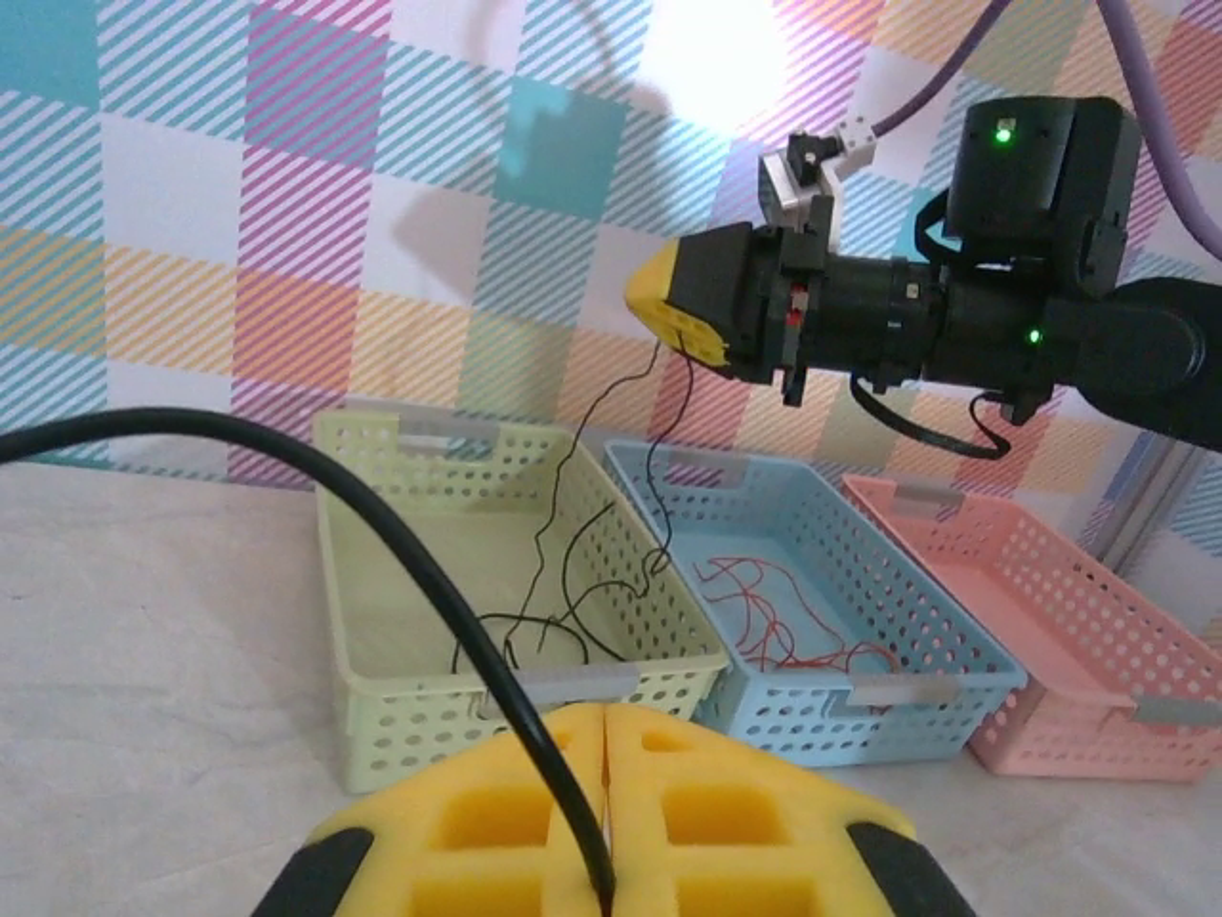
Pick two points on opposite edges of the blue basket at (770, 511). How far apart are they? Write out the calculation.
Actual size ≈ 28.7 cm
Edge pixels: (670, 517), (932, 757)
Size in the image = √((932 - 670)² + (757 - 517)²) = 355 px
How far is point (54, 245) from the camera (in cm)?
52.0
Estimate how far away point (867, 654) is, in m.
0.583
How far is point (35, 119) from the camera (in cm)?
48.5
